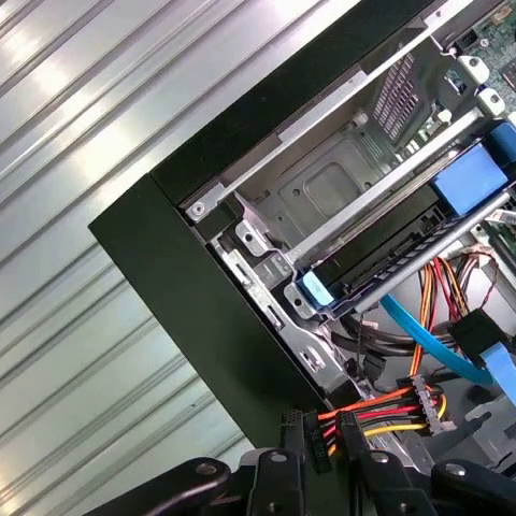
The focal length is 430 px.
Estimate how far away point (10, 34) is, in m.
0.36
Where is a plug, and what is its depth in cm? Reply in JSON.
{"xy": [320, 443], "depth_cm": 16.7}
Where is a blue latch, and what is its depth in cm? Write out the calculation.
Location: (470, 173)
Opposite edges: (444, 200), (494, 161)
Span in pixels = √((494 - 444)² + (200 - 161)²) = 63 px
Real span ≈ 2.7 cm
Depth = focal length × real span / span in pixels = 430 × 2.7 / 63 = 18.4 cm
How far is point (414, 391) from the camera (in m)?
0.17
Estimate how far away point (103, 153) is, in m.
0.36
